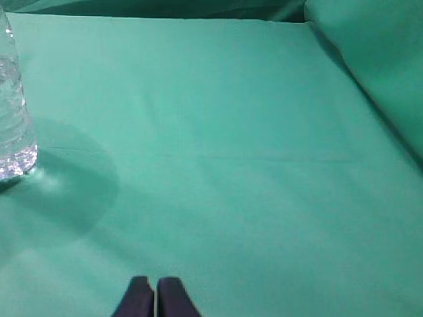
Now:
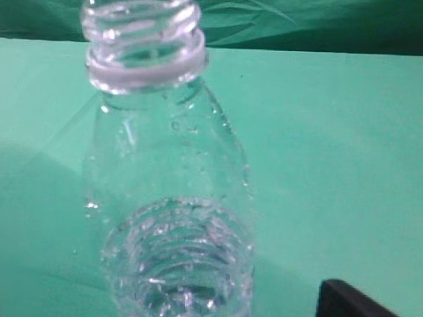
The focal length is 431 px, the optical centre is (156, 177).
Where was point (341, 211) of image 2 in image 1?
[94, 94]
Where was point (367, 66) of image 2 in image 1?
[121, 25]
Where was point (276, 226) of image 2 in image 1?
[56, 103]
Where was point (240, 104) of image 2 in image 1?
[36, 45]
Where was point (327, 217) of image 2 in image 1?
[86, 96]
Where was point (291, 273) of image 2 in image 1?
[63, 121]
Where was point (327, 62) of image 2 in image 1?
[97, 22]
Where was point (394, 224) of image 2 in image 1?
[121, 96]
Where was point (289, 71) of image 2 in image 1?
[72, 27]
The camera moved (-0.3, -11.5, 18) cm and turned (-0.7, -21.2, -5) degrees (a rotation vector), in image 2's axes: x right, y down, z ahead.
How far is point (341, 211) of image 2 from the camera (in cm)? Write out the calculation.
In image 1: (94, 94)
Lens distortion: small
Without the rotation = (94, 94) rotated by (0.7, 21.2, 5) degrees = (263, 89)
Shift in y = 89 - 211 = -122 px
Pixels from centre = 89 - 177 = -88 px
Depth = (focal length × move down - pixels from centre × move ahead) / shift = (431 × (-11.5) - (-88) × 18) / (-122) = (-4956.5 - (-1584)) / (-122) = -3372.5 / (-122) = 27.6 cm
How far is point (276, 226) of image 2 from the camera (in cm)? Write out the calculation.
In image 1: (56, 103)
Lens distortion: small
Without the rotation = (56, 103) rotated by (0.7, 21.2, 5) degrees = (224, 97)
Shift in y = 97 - 226 = -129 px
Pixels from centre = 97 - 177 = -80 px
Depth = (focal length × move down - pixels from centre × move ahead) / shift = (431 × (-11.5) - (-80) × 18) / (-129) = (-4956.5 - (-1440)) / (-129) = -3516.5 / (-129) = 27.3 cm
